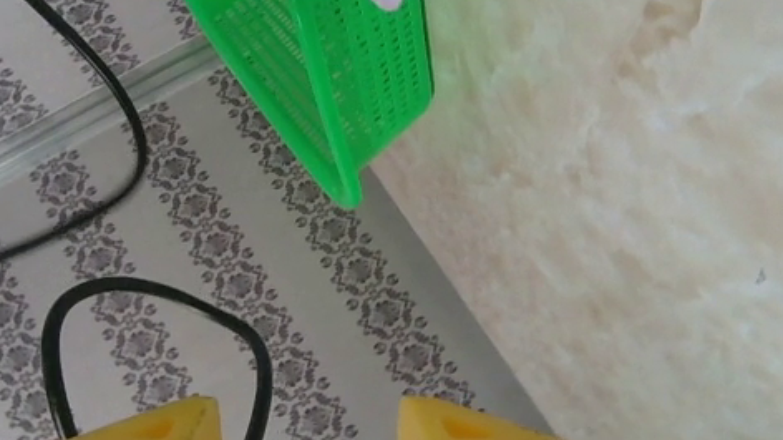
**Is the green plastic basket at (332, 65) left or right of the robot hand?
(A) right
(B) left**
(A)

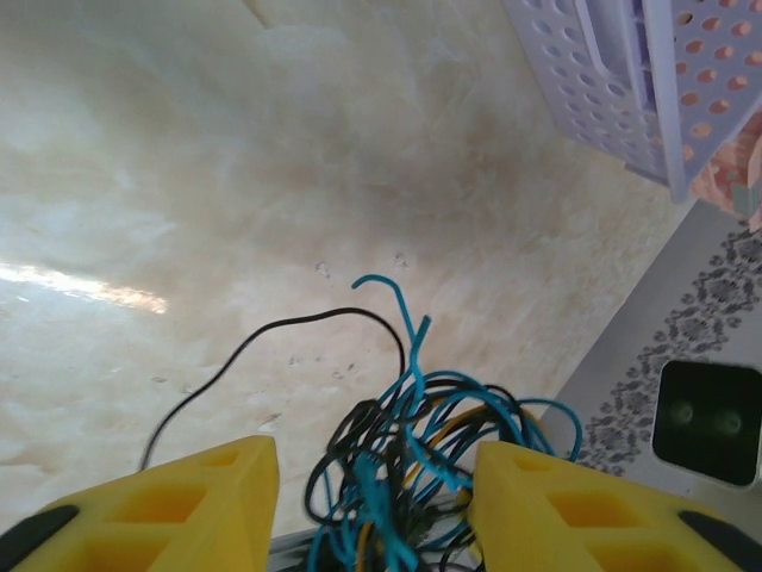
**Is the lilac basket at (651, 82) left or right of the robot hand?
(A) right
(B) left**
(A)

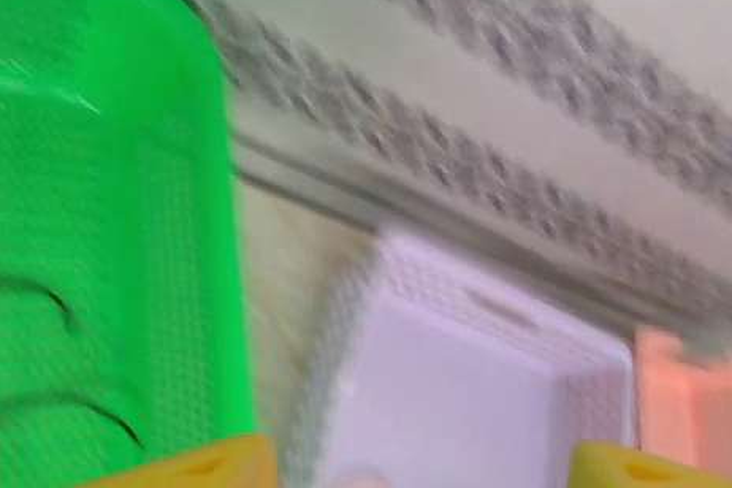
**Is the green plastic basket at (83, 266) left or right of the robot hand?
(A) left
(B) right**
(A)

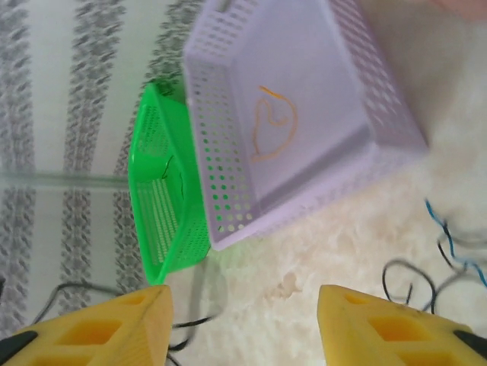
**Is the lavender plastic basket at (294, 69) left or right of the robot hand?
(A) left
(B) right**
(B)

